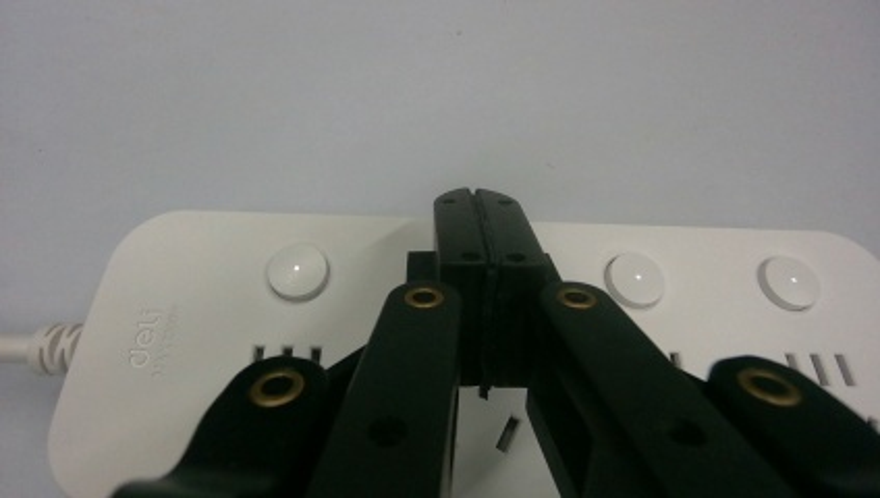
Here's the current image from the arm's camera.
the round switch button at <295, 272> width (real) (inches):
0.6
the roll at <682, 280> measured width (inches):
No roll in this image.
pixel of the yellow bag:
Not in this picture.
